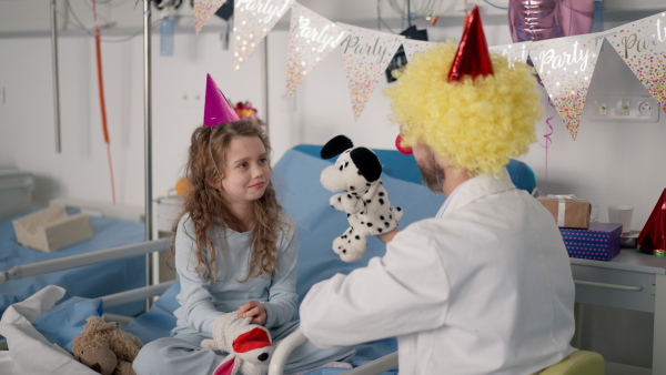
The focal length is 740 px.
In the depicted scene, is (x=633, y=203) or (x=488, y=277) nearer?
(x=488, y=277)

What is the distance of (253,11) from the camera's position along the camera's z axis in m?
2.33

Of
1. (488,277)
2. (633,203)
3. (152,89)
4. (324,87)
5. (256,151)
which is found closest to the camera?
(488,277)

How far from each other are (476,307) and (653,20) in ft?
3.66

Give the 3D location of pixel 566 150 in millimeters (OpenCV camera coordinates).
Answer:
(755, -120, 2400)

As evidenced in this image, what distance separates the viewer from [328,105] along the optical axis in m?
2.91

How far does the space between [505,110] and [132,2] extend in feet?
8.51

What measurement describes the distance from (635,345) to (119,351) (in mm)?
1620

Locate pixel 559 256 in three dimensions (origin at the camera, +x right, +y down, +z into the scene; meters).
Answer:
(0.38, 0.12, 1.25)

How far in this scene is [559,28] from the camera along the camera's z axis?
2.06 m

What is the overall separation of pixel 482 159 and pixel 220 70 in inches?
86.0

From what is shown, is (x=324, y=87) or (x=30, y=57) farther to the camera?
(x=30, y=57)

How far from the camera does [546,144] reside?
2.42m

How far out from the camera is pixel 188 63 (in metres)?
3.33

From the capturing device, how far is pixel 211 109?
1991 millimetres

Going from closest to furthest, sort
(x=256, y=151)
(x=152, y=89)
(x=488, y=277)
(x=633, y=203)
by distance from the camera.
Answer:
(x=488, y=277), (x=256, y=151), (x=633, y=203), (x=152, y=89)

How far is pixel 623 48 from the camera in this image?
1924 millimetres

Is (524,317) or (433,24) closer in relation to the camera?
(524,317)

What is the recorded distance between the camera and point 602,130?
7.70 ft

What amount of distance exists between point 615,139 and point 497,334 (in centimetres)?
139

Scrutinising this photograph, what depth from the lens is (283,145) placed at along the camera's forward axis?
3.10 meters

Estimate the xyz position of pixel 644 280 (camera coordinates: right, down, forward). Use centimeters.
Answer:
(78, 23, 185)

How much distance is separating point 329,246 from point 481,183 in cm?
112
